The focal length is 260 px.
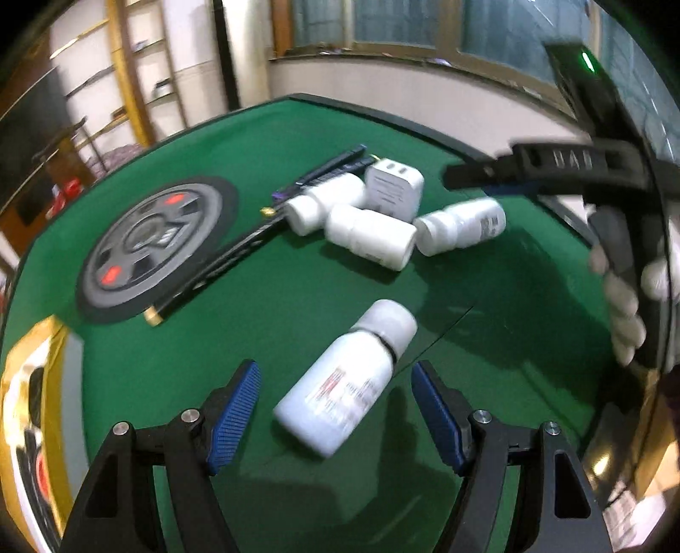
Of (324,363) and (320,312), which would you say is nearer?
(324,363)

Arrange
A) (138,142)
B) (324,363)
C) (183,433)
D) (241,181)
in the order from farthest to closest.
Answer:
(138,142)
(241,181)
(324,363)
(183,433)

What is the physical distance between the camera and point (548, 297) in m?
0.158

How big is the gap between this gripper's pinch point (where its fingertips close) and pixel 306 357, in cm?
2.0

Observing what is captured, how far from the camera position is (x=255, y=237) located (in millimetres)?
185

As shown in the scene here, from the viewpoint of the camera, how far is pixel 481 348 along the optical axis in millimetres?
140

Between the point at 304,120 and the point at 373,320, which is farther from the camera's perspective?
the point at 304,120

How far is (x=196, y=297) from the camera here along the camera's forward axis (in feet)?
0.559

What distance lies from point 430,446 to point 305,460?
2.48 inches

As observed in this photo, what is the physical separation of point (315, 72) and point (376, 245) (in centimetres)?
166.5

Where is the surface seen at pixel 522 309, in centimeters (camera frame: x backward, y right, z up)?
(-15.4, 13.6, -1.2)

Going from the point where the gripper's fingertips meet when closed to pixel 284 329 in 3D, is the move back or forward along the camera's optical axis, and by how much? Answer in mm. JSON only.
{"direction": "forward", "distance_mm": 24}

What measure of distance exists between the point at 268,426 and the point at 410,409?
75 millimetres

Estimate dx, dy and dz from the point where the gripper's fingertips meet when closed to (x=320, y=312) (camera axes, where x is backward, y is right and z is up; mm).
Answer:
(-30, -9, 22)

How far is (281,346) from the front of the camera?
14.7cm

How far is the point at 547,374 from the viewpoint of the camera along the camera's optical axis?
123 millimetres

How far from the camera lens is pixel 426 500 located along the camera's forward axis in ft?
0.303

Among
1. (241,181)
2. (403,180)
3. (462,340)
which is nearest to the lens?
(462,340)

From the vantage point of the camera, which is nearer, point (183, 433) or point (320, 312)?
point (183, 433)

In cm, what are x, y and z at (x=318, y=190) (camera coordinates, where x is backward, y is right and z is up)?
(-18.2, -1.2, 7.5)

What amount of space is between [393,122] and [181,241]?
365mm

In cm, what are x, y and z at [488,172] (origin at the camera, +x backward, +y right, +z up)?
(-11.3, 8.4, 6.6)

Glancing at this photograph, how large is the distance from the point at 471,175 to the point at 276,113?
1.607ft

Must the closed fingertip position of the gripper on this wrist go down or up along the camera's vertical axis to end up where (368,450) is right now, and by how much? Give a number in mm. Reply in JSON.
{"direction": "down", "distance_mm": 43}

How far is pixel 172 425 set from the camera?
0.064 m

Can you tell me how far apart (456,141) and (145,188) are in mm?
475

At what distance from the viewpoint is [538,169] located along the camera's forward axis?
80 millimetres
